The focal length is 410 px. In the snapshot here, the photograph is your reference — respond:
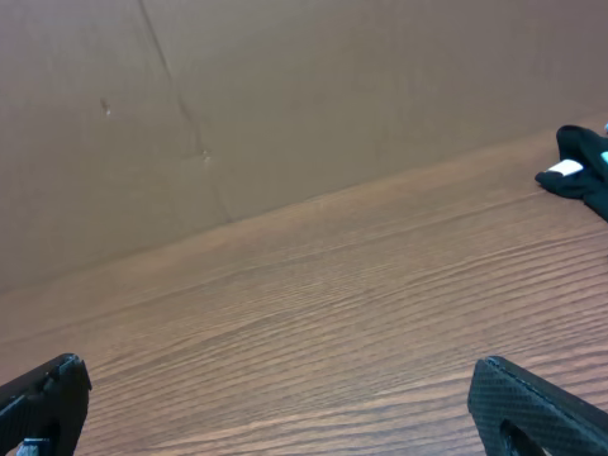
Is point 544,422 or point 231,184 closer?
point 544,422

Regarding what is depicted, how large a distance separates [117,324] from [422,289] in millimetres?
351

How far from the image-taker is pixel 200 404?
0.34 metres

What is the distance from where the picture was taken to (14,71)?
50.9 cm

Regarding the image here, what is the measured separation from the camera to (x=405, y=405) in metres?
0.29

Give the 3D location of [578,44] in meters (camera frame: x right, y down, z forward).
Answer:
(0.364, -0.244, 0.565)

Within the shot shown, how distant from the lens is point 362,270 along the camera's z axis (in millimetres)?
437

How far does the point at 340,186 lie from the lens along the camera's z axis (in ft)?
2.06

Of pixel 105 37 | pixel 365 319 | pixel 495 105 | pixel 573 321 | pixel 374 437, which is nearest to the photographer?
pixel 374 437

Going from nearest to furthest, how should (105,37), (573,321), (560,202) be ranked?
1. (573,321)
2. (560,202)
3. (105,37)

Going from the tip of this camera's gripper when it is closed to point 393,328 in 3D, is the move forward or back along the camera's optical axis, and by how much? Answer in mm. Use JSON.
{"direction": "forward", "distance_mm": 258}

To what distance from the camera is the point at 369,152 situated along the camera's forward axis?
1.994 ft

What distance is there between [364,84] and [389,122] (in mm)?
66

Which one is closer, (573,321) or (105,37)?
(573,321)

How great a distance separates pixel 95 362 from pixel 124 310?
87 mm

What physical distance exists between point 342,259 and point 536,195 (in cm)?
22.3

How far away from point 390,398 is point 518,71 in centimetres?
49.3

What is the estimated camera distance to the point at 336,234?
1.696 feet

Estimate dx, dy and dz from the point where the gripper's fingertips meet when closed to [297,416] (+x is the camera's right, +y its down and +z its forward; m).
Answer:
(0.001, 0.104, 0.207)

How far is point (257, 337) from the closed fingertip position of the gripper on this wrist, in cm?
30.6

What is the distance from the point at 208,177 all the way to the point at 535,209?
0.42m

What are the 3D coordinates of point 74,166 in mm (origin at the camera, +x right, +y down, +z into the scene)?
(-335, -90, 575)

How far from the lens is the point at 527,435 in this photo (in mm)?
79

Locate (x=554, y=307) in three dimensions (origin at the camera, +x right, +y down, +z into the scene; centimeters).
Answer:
(19.1, 6.1, 32.5)

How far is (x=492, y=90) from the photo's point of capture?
0.58 metres

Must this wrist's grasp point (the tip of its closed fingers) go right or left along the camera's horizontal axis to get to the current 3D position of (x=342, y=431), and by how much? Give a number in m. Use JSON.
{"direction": "right", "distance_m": 0.032}

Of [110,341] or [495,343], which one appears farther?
[110,341]
